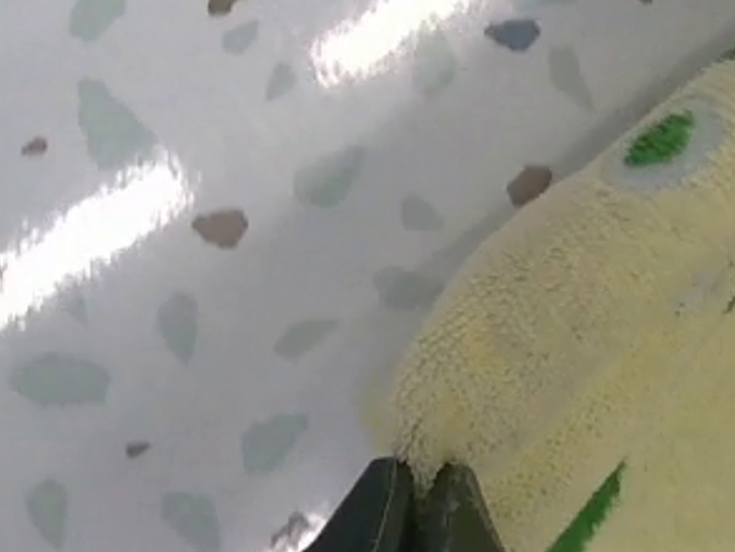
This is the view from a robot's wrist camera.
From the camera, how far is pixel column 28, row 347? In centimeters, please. 21 cm.
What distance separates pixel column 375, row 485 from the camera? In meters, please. 0.13 m.
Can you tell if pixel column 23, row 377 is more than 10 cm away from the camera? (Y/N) Y.
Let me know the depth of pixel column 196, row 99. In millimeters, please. 207 mm.
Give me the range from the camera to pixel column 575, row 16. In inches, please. 8 in.
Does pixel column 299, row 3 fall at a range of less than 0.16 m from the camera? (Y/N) N.
